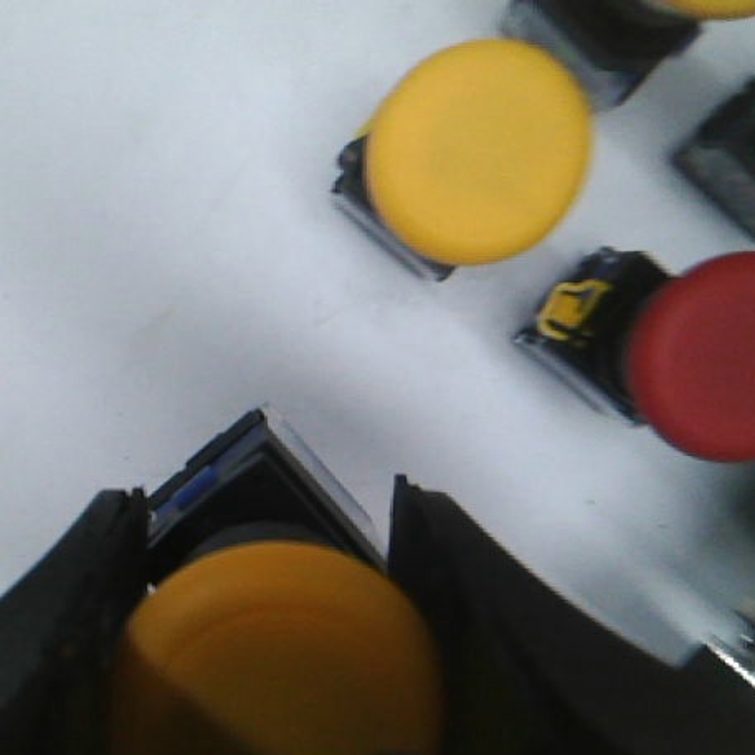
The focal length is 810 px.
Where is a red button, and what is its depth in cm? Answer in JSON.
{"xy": [711, 346], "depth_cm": 14.0}
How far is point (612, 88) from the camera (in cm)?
19.0
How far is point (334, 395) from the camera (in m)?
0.22
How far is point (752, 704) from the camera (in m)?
0.15
